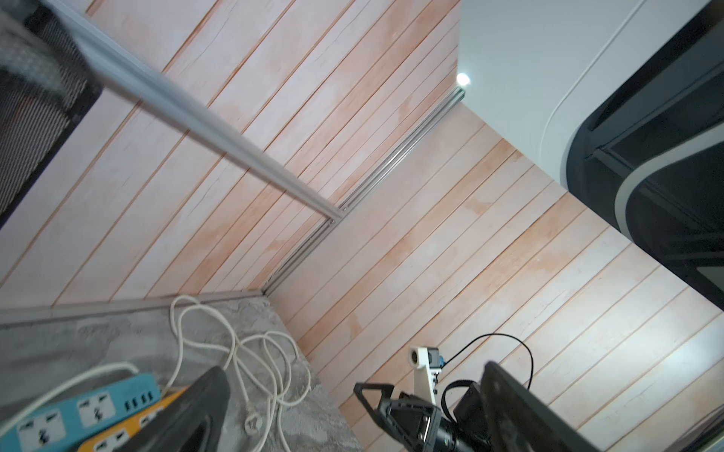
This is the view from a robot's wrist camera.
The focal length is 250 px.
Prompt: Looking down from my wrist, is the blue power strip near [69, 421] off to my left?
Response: yes

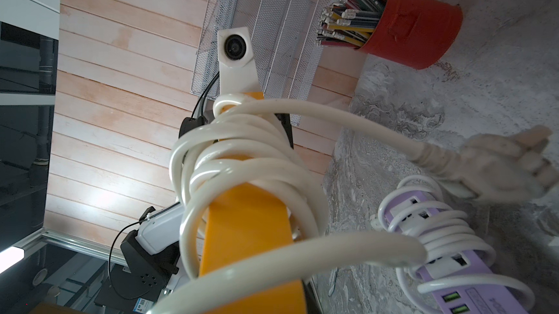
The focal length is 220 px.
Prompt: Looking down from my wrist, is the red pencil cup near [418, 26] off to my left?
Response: no

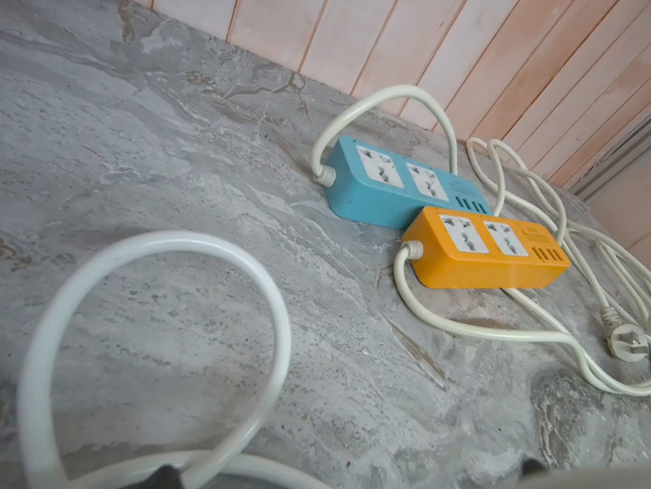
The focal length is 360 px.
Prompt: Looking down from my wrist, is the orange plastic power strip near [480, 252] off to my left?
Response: no

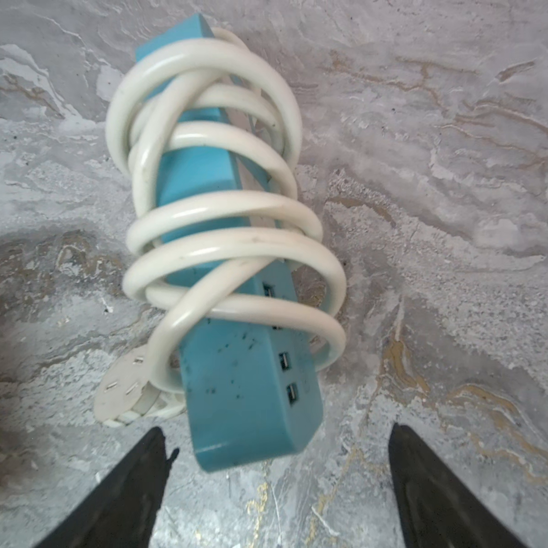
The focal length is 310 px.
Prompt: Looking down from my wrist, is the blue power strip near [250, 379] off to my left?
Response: yes

